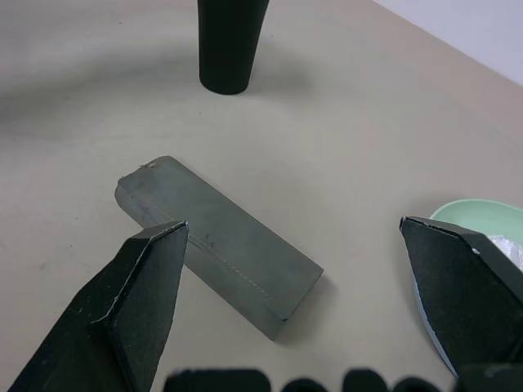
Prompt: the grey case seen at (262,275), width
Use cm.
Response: The real width of the grey case seen at (262,275) is roughly 5.4 centimeters.

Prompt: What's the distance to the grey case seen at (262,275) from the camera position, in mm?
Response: In this image, the depth of the grey case seen at (262,275) is roughly 200 millimeters.

